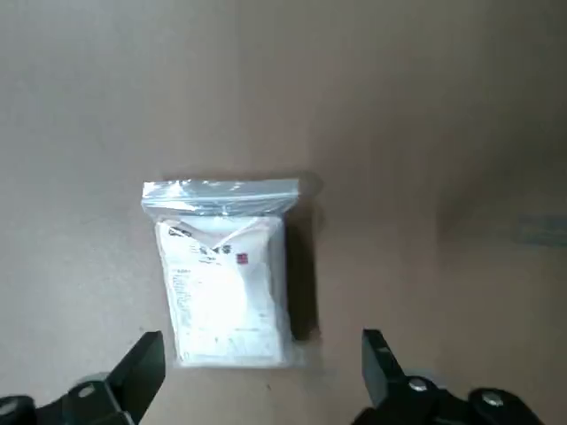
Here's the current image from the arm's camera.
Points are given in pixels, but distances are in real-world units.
How far would I have to move to get from point column 308, row 372 to point column 516, row 328 in a straight line?
~13.3 cm
Point column 305, row 361 is how far from point column 295, row 368?
About 0.8 cm.
Are the camera and point column 481, row 243 more than 10 cm apart? True or false?
true
depth of point column 131, row 33
Roughly 20.1 cm.
Can you measure point column 407, row 179 to point column 481, row 243?
Around 6.0 cm, point to point.
camera to point column 295, row 368 distance pls
22.7 cm.
